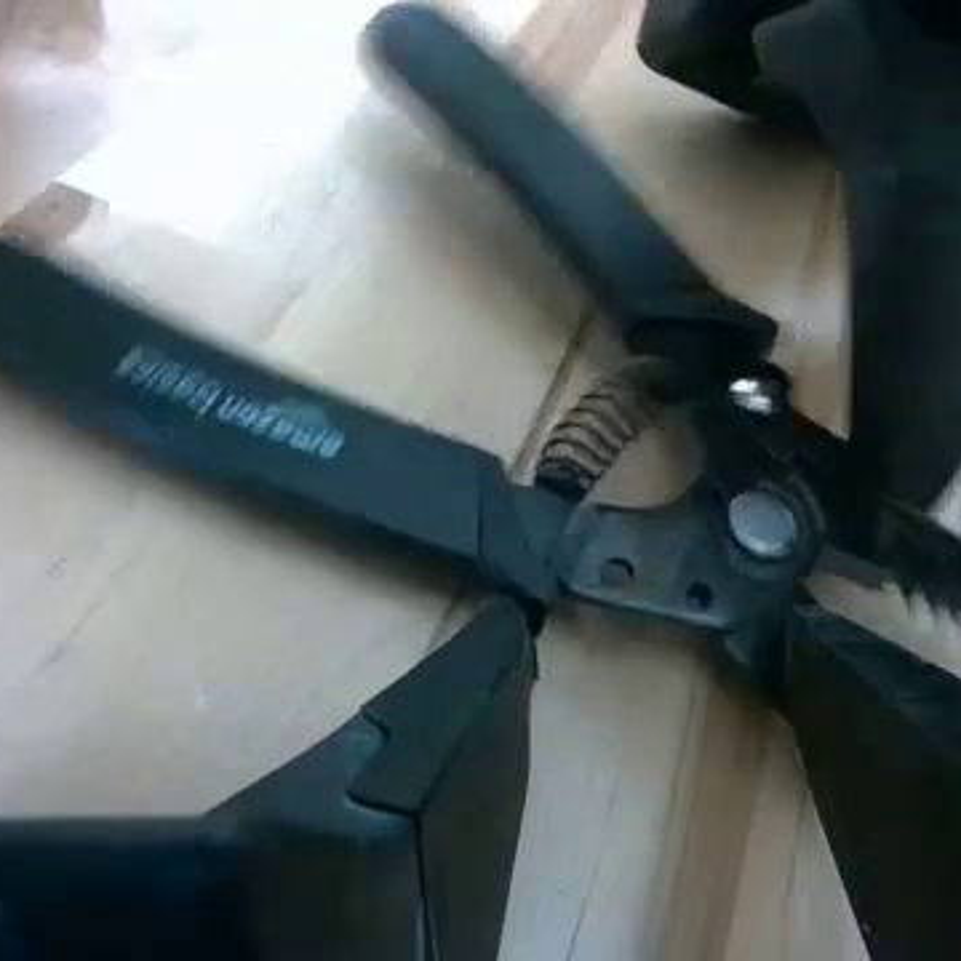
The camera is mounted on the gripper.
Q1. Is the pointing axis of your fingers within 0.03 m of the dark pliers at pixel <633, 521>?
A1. Yes.

